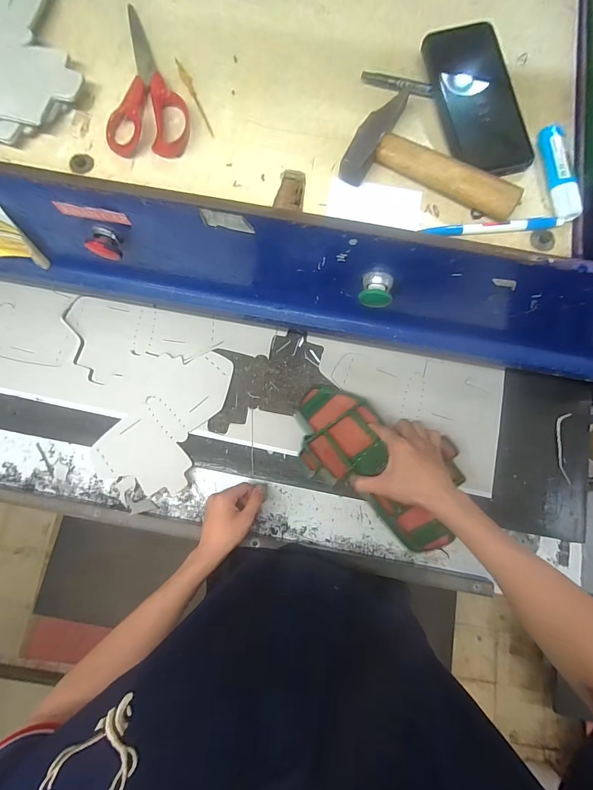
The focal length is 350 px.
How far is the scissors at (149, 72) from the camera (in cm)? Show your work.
Edge pixels: (135, 10), (111, 150)
Physical size across the line of sight ~ 15.0 cm
Size in pixels = sqrt((135 - 111)**2 + (150 - 10)**2) = 142 px
Depth = focal length * physical size / size in pixels = 350 * 15.0 / 142 = 37.0 cm
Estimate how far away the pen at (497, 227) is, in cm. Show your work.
Edge pixels: (423, 233), (573, 220)
Physical size across the line of sight ~ 14.6 cm
Size in pixels = sqrt((573 - 423)**2 + (233 - 220)**2) = 151 px
Depth = focal length * physical size / size in pixels = 350 * 14.6 / 151 = 33.8 cm
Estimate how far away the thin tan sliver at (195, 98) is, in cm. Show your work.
Edge pixels: (174, 58), (214, 134)
Physical size across the line of sight ~ 9.1 cm
Size in pixels = sqrt((214 - 174)**2 + (134 - 58)**2) = 86 px
Depth = focal length * physical size / size in pixels = 350 * 9.1 / 86 = 37.0 cm
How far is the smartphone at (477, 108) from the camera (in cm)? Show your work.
Edge pixels: (453, 27), (501, 176)
Physical size across the line of sight ~ 16.0 cm
Size in pixels = sqrt((501 - 453)**2 + (176 - 27)**2) = 157 px
Depth = focal length * physical size / size in pixels = 350 * 16.0 / 157 = 35.7 cm
